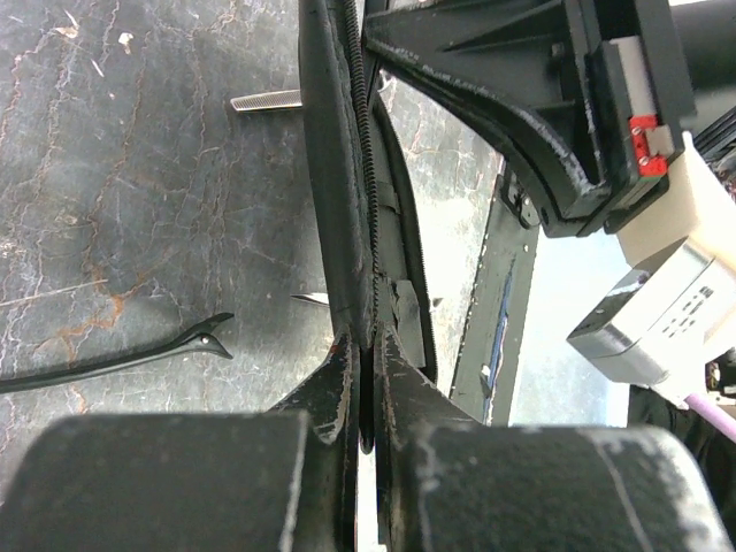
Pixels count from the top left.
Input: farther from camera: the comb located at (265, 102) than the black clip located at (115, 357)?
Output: yes
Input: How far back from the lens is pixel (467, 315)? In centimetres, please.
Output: about 45 centimetres
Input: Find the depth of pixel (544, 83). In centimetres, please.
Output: about 17 centimetres
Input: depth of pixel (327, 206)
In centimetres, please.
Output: about 14 centimetres
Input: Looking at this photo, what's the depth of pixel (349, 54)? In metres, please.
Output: about 0.15 metres
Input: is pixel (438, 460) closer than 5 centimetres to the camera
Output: yes
